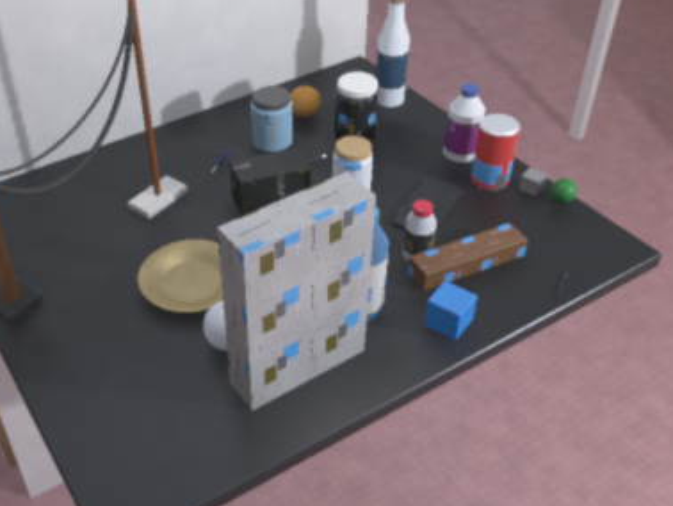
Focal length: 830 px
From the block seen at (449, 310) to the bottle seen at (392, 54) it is 0.63 m.
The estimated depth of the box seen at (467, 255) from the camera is 1.33 m.
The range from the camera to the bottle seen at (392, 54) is 1.64 m.
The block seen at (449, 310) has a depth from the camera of 1.22 m.
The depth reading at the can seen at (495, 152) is 1.46 m.
